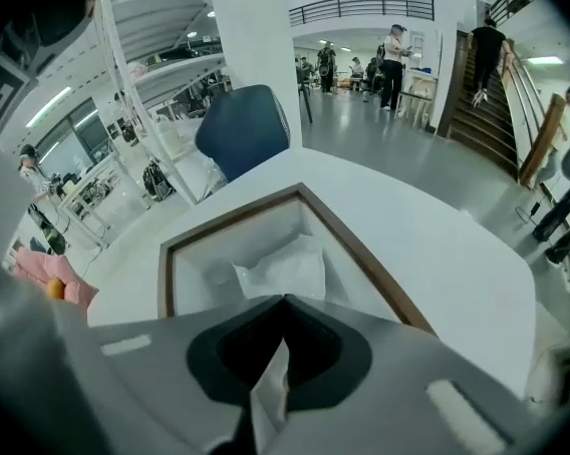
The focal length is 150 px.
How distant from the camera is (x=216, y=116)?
525mm

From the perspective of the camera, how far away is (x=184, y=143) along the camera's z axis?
2.405 feet

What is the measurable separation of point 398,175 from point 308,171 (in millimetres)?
1056

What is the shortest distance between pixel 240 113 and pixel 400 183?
0.607m

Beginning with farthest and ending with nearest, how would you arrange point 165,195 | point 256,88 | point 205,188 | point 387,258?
1. point 165,195
2. point 205,188
3. point 256,88
4. point 387,258

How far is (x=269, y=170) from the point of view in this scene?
294 millimetres

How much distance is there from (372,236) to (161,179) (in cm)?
212.7

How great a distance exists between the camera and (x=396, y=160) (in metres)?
1.027

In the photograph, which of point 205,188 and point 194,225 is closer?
point 194,225

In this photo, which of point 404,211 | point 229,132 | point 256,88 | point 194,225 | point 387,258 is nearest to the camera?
point 387,258

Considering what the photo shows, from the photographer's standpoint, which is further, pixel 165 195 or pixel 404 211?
pixel 165 195

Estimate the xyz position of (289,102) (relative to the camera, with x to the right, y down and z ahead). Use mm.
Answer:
(22, -646, 649)

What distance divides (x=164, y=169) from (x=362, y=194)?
2.131 m

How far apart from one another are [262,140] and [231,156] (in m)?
0.159

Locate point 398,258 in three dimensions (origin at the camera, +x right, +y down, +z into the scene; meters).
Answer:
(0.134, 0.037, 0.153)

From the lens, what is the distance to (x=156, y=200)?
1.537 metres

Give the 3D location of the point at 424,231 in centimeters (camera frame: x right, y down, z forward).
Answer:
(19.3, 0.6, 16.5)

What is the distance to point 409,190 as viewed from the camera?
0.213 meters

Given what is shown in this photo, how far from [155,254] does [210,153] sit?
1.848ft

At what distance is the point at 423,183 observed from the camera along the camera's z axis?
838 mm

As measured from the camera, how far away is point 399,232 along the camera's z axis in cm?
17.2

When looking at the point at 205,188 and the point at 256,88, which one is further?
the point at 205,188

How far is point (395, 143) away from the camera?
1188mm
